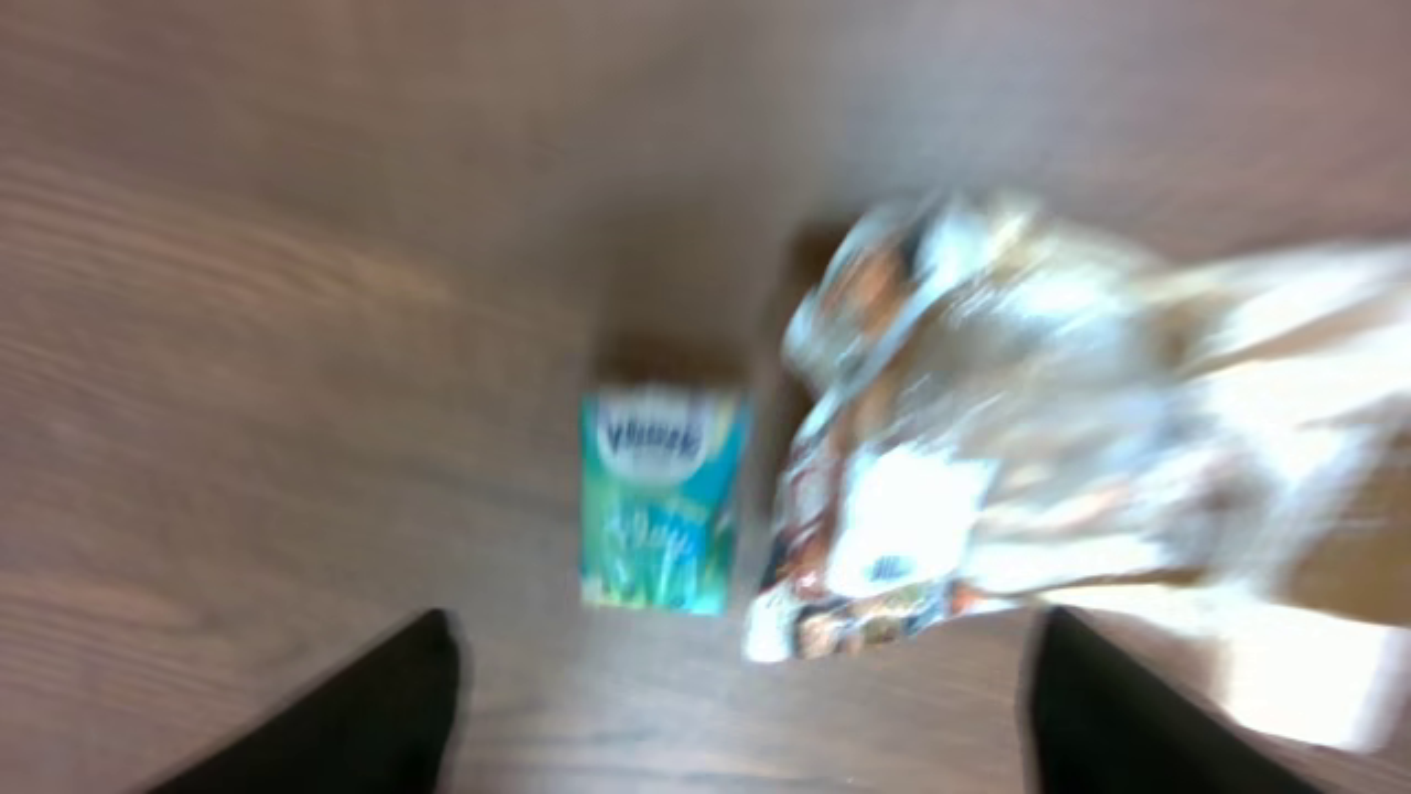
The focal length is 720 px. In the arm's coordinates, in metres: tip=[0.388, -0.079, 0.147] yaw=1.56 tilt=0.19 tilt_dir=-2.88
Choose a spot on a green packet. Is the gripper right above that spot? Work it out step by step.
Green packet: at (664, 433)
Where the gripper would land: (730, 378)
Error right in the image ≈ -0.020 m
Error up in the image ≈ -0.012 m
Image right, in the arm's axes = (cos(yaw), sin(yaw)) = (cos(1.56), sin(1.56)) = (0.011, 1.000)
Image up, in the arm's axes = (-sin(yaw), cos(yaw)) = (-1.000, 0.011)
Move = error right × image right + error up × image up = -0.020 × (0.011, 1.000) + (-0.012) × (-1.000, 0.011) = (0.012, -0.020) m
Goal = tip + move = (0.388, -0.079) + (0.012, -0.020) = (0.400, -0.099) m
Length of the move = √(0.012² + (-0.020)²) = 0.023 m
Lined up (within 0.02 m)? 0.023 ≥ 0.02, so no
